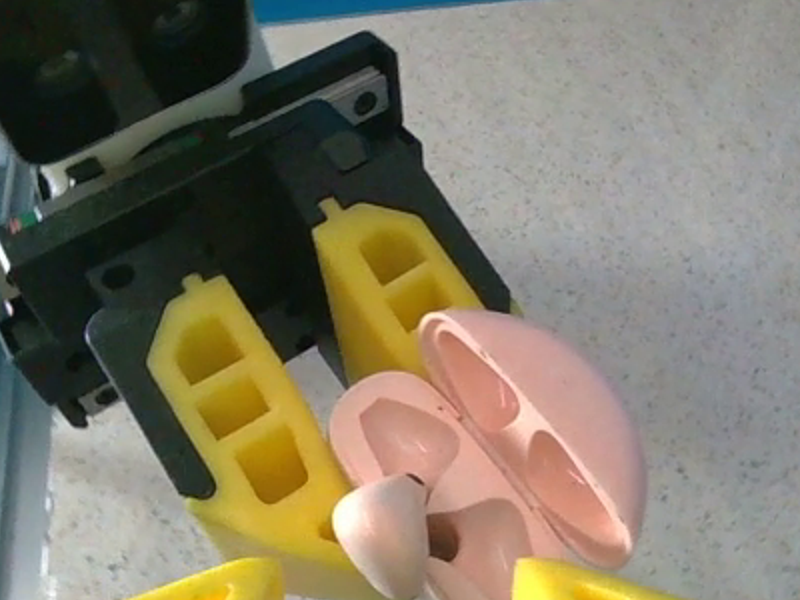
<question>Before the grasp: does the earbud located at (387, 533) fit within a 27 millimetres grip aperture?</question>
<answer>Yep.</answer>
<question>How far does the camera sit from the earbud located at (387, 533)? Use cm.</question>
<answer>Approximately 10.8 centimetres.</answer>
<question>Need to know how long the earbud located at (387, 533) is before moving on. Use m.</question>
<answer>Approximately 0.017 metres.</answer>
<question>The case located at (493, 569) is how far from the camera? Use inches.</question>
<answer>Approximately 4.7 inches.</answer>
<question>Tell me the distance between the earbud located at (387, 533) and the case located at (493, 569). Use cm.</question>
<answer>Approximately 2.2 centimetres.</answer>
